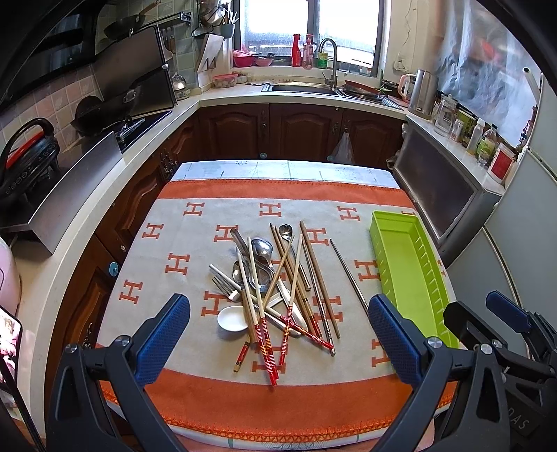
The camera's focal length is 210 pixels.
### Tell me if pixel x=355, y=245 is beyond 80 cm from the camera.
no

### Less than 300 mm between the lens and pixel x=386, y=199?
no

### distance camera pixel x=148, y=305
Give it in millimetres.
roughly 303 mm

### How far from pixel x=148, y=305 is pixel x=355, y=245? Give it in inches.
roughly 15.6 in

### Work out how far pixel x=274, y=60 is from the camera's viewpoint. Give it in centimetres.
roughly 114.4 cm

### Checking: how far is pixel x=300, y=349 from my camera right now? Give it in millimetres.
roughly 274 mm

